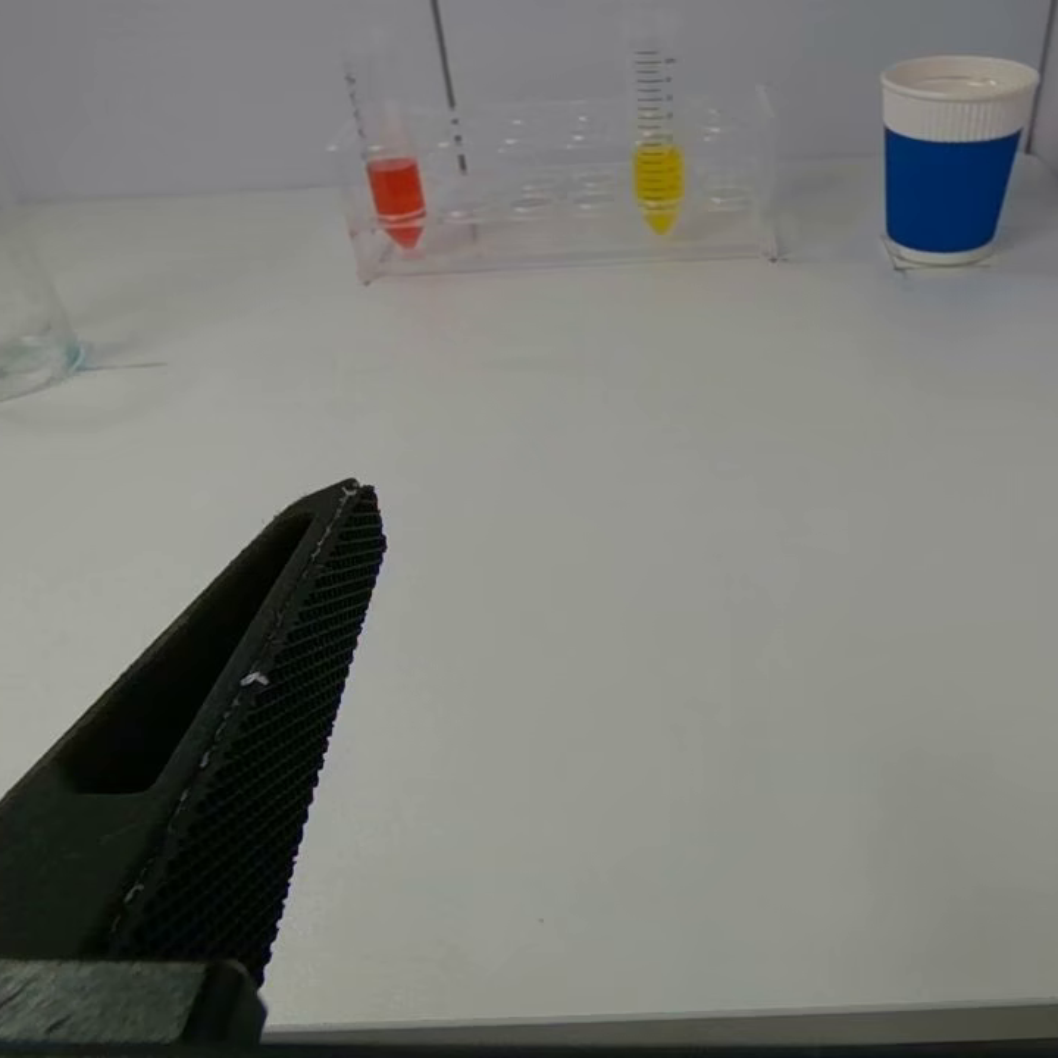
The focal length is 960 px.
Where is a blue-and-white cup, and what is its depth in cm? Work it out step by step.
Position in the image: (958, 97)
Edge pixels: (885, 160), (1013, 160)
Apparent size = 1013 - 885 = 128 px
Physical size ≈ 6.4 cm
Depth = focal length × physical size / apparent size = 960 × 6.4 / 128 = 48.0 cm
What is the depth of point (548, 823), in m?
0.256
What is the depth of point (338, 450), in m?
0.404
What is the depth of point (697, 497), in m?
0.366
